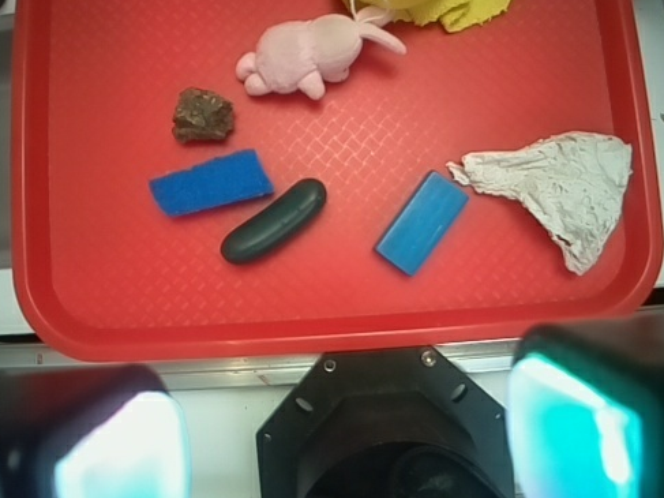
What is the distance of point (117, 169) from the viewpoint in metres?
0.29

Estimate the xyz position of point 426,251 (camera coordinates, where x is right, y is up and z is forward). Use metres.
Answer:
(0.056, -0.002, 0.267)

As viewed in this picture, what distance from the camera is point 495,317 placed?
270 mm

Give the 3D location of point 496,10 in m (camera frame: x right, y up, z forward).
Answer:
(0.108, 0.157, 0.281)

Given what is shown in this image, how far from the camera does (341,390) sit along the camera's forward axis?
0.26m

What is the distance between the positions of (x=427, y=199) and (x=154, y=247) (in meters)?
0.17

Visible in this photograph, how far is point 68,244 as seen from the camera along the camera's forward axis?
0.29 metres

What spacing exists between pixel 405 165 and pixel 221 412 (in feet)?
0.63

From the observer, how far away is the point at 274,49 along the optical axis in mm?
254

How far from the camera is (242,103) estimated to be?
0.943 feet

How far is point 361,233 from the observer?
0.929 ft

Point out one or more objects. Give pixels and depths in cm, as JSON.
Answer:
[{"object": "block", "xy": [420, 223], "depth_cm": 26.7}]

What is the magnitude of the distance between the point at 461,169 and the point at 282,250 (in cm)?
12.3

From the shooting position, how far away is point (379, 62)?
11.22 inches

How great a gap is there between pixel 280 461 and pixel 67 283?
17.3cm
